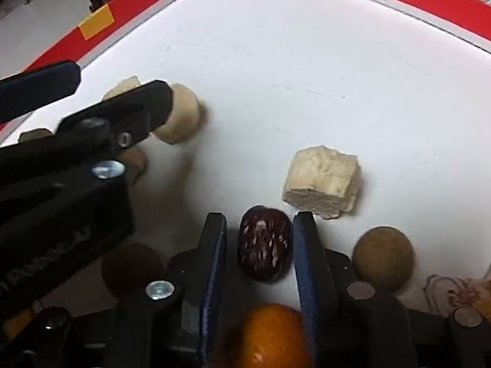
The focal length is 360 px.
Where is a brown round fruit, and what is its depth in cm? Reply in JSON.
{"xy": [384, 260], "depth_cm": 10.1}
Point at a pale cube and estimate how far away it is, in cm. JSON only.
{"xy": [322, 182], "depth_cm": 11.6}
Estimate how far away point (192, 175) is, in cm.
15.3
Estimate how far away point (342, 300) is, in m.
0.075
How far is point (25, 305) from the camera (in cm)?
5.6
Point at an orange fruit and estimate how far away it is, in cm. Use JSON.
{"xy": [270, 349], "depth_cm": 8.4}
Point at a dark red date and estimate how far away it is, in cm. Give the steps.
Position in the image: (264, 242)
Edges: (261, 282), (267, 207)
Size in the image = √((267 − 261)² + (282 − 207)²) = 75 px
Physical size ≈ 2.6 cm
Depth = focal length × physical size ÷ size in the image = 360 × 2.6 ÷ 75 = 12.5 cm
